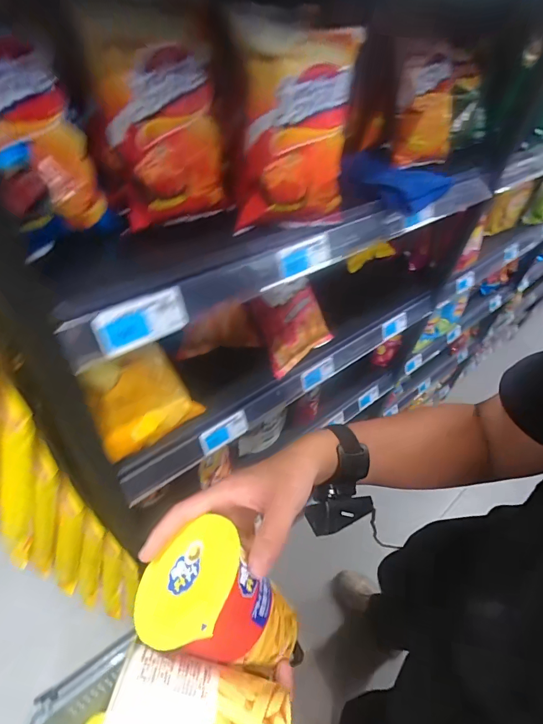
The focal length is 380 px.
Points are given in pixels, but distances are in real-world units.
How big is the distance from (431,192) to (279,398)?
38.4 cm

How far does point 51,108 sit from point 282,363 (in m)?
0.452

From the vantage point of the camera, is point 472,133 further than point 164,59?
Yes

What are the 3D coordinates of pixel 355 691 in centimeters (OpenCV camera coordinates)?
(24.5, 95.3, 110.6)

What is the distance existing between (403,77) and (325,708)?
1.479 metres

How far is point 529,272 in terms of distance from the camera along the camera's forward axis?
1.465 meters

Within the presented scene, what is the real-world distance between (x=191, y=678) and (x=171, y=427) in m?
0.337

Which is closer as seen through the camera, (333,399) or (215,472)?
(215,472)

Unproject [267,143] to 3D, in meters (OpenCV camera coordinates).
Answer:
(-0.004, -0.222, 0.387)

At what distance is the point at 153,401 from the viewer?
52.1cm

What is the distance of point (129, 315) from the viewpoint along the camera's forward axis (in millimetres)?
349

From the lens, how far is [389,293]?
3.054 ft

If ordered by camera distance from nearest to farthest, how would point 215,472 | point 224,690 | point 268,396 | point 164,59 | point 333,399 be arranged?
point 224,690 < point 164,59 < point 268,396 < point 215,472 < point 333,399

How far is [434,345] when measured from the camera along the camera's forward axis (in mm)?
1157

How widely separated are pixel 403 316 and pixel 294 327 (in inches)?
11.97

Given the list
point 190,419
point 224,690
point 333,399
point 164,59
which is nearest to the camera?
point 224,690

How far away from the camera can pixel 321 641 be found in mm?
1178

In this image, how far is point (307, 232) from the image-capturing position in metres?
0.458

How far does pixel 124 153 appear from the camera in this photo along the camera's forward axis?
14.57 inches

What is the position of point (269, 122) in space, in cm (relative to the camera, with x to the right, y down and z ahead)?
(-0.2, -23.3, 37.2)

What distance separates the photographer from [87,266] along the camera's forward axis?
1.410 feet

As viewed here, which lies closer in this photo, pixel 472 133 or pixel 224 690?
pixel 224 690

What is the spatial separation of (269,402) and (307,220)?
0.304 m
